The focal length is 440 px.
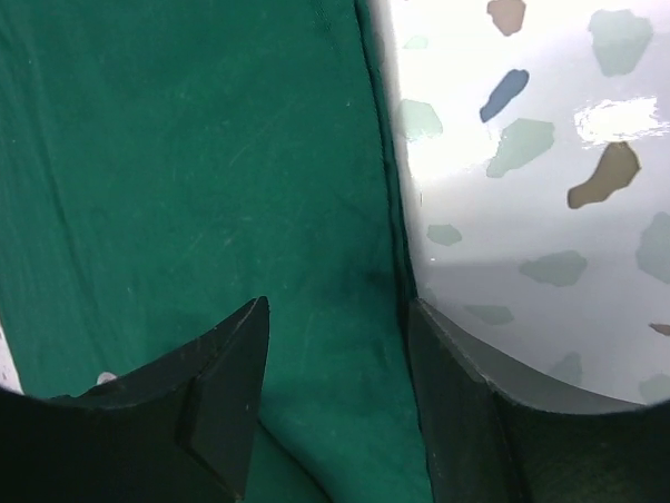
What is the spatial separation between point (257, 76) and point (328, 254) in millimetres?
74

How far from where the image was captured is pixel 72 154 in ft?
0.956

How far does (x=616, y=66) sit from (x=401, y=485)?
16.2 centimetres

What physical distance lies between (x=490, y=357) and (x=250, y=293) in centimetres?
13.6

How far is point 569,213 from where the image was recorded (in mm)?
113

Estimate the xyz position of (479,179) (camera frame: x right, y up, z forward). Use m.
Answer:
(0.042, 0.021, 0.127)

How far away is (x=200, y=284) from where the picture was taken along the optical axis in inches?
9.17

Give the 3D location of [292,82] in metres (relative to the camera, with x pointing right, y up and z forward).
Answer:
(-0.015, 0.061, 0.158)

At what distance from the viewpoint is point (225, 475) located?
92 millimetres

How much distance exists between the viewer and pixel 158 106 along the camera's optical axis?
0.215m

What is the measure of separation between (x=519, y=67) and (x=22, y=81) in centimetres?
34.4

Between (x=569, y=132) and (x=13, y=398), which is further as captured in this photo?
(x=569, y=132)

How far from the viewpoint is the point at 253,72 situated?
0.556ft

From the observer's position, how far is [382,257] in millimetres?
153

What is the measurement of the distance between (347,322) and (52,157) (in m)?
0.269

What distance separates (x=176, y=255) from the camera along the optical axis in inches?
9.51

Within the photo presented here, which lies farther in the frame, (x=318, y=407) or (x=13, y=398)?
(x=318, y=407)

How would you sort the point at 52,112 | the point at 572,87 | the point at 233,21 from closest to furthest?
1. the point at 572,87
2. the point at 233,21
3. the point at 52,112

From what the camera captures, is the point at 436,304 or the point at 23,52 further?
the point at 23,52

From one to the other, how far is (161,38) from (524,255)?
0.596 feet

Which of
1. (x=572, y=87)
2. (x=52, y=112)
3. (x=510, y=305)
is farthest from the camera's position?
(x=52, y=112)

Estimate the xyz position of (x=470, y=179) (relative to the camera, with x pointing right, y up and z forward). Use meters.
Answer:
(0.040, 0.021, 0.129)

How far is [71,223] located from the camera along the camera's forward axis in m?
0.323
